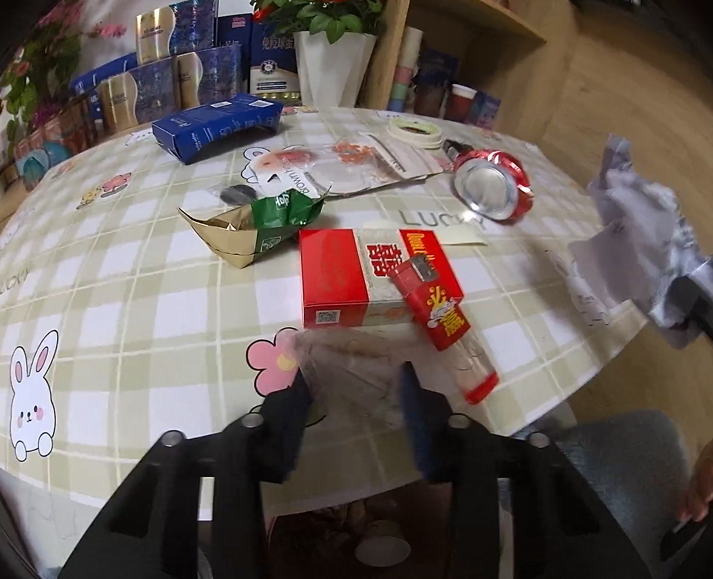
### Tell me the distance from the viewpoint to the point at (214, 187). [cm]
22.6 centimetres

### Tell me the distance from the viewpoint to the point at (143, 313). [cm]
13.5 centimetres

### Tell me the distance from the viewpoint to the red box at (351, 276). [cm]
14.6 centimetres

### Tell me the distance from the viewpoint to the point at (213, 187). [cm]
22.6 centimetres

